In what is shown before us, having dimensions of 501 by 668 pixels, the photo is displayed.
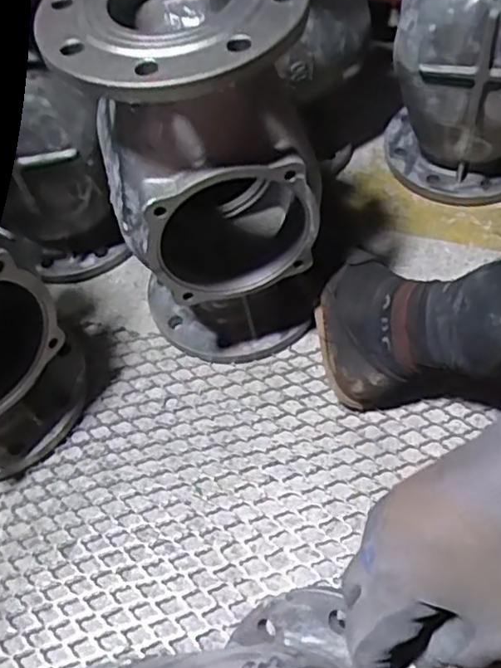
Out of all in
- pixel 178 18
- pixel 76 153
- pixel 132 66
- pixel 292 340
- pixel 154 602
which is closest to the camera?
pixel 132 66

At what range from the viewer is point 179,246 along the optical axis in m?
0.73

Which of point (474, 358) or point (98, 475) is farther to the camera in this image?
point (98, 475)

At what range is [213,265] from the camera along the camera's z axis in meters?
0.75

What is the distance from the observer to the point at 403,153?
3.012 ft

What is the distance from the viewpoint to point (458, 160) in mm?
859

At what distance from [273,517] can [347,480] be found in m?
0.09

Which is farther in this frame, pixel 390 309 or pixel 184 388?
pixel 184 388

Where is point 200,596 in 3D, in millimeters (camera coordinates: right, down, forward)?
(-47, 248, 617)

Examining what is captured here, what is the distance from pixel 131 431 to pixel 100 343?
125mm

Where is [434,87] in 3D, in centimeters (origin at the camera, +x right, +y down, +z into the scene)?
(20.6, -27.7, 73.3)

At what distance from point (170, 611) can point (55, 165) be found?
18.04 inches

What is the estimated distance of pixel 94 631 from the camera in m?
0.61

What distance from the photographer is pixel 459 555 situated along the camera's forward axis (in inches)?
10.49

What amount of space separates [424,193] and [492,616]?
70.0 cm

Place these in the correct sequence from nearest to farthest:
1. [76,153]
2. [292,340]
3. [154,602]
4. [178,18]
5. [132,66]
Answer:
1. [132,66]
2. [178,18]
3. [154,602]
4. [76,153]
5. [292,340]

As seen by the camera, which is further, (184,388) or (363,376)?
(184,388)

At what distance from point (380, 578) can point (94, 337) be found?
0.58 metres

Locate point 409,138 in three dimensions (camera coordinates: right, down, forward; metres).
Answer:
(0.223, -0.274, 0.917)

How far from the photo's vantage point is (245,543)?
0.64m

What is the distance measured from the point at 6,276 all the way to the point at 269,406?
12.06 inches

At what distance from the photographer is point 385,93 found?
0.94 meters

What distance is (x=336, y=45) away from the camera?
0.76 metres
